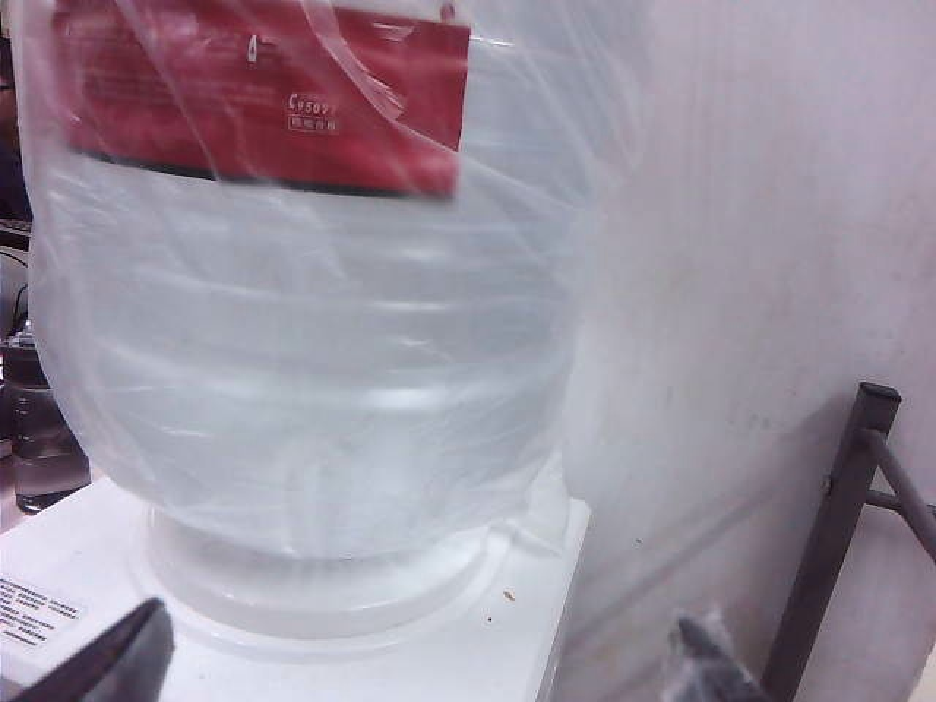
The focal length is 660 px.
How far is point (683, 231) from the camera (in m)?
0.418
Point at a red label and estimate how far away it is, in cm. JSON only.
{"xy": [307, 94], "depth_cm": 20.8}
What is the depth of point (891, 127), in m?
0.367
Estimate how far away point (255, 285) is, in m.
0.230
